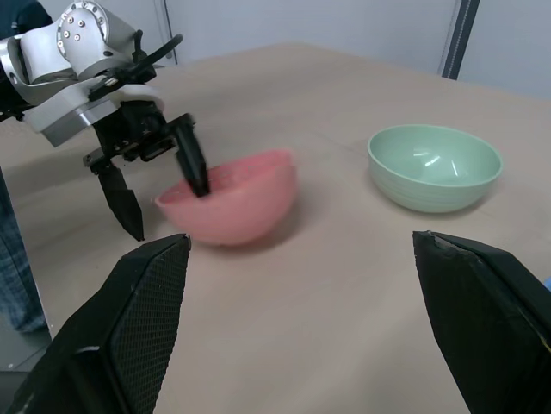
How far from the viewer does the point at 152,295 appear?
0.237 ft

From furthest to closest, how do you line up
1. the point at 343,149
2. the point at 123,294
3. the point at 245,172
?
1. the point at 343,149
2. the point at 245,172
3. the point at 123,294

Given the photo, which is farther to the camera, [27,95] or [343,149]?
[343,149]

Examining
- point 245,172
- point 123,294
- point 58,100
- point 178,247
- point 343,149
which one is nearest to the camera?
point 123,294

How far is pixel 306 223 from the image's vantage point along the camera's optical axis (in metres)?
0.339

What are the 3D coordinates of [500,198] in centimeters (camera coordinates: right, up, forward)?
(24.6, 0.7, 35.8)

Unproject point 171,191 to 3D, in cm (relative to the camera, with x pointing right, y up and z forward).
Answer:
(-9.2, 1.4, 32.4)

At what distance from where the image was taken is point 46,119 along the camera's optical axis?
24.3 cm

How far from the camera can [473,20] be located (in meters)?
0.828

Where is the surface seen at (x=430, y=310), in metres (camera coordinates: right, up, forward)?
(0.043, -0.028, 0.091)

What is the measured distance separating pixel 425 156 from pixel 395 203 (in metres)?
0.071

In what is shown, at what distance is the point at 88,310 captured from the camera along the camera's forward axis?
2.48 inches

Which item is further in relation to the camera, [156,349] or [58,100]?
[58,100]

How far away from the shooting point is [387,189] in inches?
12.94

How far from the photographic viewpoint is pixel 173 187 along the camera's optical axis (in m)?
0.329

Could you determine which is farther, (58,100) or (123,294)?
(58,100)

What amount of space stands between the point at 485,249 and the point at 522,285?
0.013 metres

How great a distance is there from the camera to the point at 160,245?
89mm

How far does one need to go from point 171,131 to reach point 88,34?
0.100m

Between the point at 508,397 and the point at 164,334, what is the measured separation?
2.76 inches

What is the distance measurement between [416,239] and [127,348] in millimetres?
82

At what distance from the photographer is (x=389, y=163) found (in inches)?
14.81

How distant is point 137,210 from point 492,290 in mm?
303
